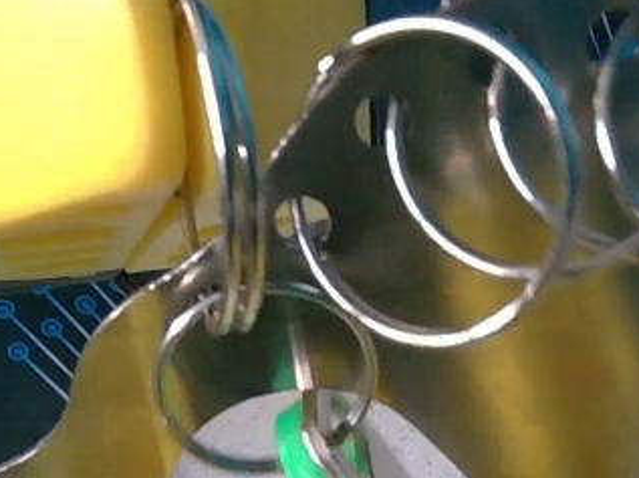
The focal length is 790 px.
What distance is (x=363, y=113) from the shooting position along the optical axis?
0.260 ft

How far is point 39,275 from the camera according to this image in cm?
8.7

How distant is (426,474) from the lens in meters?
0.469

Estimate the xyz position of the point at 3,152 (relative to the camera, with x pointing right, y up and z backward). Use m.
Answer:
(-0.024, 0.006, -0.064)

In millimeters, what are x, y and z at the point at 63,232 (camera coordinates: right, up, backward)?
(-21, 0, -70)

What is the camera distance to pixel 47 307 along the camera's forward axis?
733 millimetres

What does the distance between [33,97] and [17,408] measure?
760 millimetres

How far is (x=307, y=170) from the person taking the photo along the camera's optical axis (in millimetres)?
78

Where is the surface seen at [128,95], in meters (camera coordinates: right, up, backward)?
(-0.013, 0.010, -0.059)

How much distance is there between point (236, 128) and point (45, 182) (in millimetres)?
17

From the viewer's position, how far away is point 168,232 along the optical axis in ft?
0.248

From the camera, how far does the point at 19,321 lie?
2.394 ft

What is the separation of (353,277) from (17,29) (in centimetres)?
3.9

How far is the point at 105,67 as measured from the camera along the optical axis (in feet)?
0.193

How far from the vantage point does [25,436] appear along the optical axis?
2.515ft
